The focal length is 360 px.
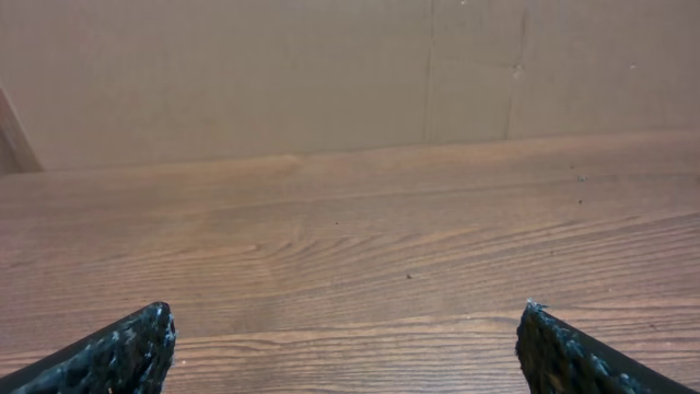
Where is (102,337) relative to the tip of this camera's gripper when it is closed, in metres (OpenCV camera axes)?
(-0.049, -0.006, -0.025)

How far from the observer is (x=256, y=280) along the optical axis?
354 millimetres

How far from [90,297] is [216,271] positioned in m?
0.120

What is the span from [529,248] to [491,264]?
52 millimetres

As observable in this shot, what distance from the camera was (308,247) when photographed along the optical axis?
0.395 m

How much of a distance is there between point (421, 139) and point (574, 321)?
15.70 inches

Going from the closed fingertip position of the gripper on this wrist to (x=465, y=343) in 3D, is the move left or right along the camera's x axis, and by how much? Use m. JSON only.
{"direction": "right", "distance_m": 0.091}

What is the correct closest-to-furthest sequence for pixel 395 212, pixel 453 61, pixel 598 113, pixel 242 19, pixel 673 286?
pixel 673 286, pixel 395 212, pixel 242 19, pixel 453 61, pixel 598 113

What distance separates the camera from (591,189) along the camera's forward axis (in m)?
0.468

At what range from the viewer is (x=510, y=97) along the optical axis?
60.1cm

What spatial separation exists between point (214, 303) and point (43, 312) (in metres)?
0.164

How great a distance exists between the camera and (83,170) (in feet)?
2.020

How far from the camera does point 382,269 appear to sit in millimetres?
358

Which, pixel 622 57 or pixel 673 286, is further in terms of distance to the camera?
pixel 622 57

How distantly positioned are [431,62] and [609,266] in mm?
381

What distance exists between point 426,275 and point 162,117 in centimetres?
50.0

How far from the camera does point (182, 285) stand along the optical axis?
354 mm

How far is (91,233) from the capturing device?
44.3 centimetres

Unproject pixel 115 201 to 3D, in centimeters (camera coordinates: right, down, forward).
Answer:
(-34.2, 0.6, 51.1)

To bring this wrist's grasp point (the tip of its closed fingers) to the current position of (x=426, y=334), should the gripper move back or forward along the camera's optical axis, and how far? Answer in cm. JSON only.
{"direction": "forward", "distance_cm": 19.4}

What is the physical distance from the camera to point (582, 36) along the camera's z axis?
1.830 feet

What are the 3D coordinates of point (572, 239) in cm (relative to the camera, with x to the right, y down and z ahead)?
(24.0, 4.5, 38.3)

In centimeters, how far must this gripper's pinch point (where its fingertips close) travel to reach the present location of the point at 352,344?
20.7

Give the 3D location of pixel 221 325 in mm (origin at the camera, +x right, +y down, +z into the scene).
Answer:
(-113, 111, 307)

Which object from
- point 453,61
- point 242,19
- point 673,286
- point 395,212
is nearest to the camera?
point 673,286

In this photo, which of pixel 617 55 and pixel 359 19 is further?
pixel 617 55

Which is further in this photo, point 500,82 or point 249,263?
point 500,82
